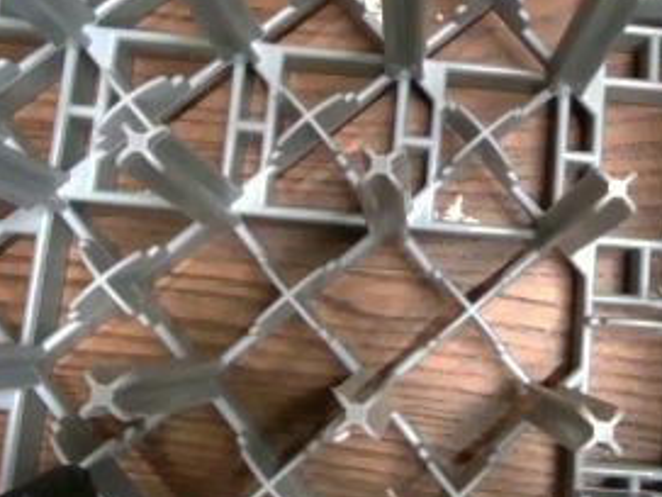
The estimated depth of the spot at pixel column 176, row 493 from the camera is 26.1 cm.
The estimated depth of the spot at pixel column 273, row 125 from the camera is 25.6 cm.
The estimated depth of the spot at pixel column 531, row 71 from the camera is 24.7 cm.
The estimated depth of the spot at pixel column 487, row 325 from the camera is 25.1 cm.
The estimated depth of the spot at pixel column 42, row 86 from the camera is 27.1 cm.
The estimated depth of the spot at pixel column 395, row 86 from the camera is 25.9 cm.
